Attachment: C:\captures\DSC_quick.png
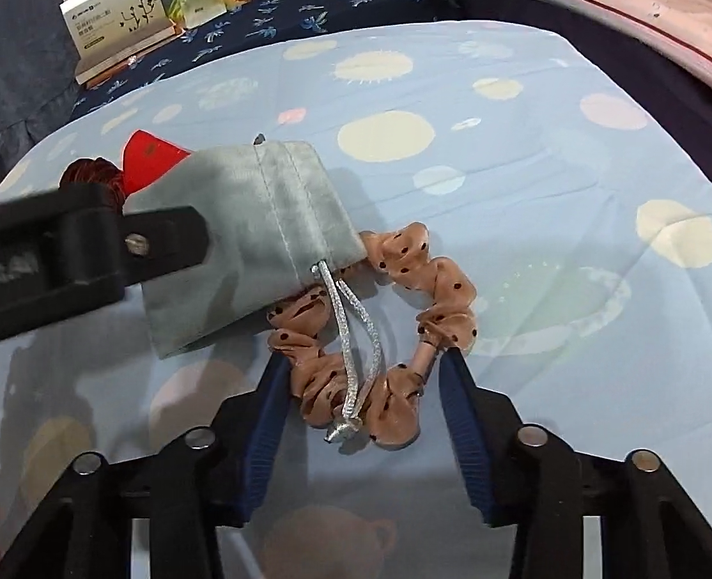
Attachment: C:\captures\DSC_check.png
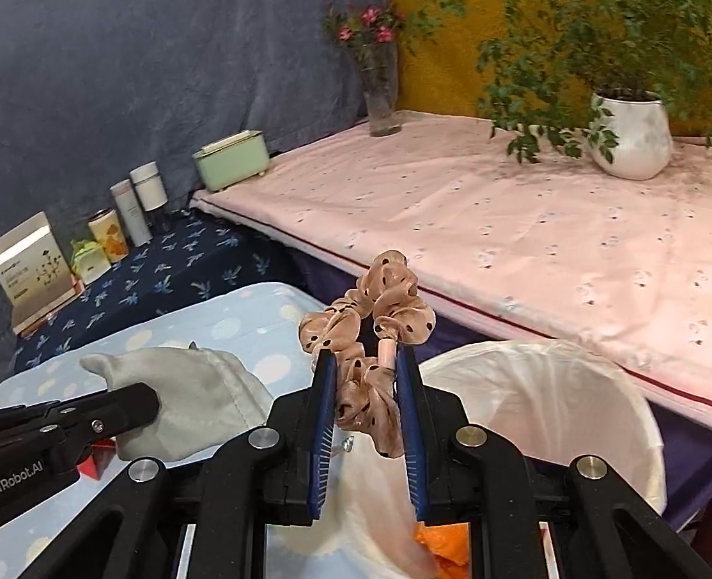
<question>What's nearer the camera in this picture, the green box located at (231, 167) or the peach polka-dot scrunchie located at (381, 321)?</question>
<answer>peach polka-dot scrunchie</answer>
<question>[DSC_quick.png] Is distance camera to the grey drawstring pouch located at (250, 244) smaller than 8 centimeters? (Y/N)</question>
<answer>N</answer>
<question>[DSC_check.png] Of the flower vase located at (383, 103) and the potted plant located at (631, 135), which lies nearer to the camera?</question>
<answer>potted plant</answer>
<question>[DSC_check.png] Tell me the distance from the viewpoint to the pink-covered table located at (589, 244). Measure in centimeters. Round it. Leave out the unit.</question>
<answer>42</answer>
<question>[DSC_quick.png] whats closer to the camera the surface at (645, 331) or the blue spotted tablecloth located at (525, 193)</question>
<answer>surface at (645, 331)</answer>
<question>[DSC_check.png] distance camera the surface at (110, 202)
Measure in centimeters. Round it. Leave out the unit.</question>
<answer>95</answer>
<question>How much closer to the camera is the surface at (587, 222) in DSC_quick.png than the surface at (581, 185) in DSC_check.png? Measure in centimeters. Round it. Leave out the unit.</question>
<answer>40</answer>
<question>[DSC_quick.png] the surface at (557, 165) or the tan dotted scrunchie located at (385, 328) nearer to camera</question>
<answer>tan dotted scrunchie located at (385, 328)</answer>
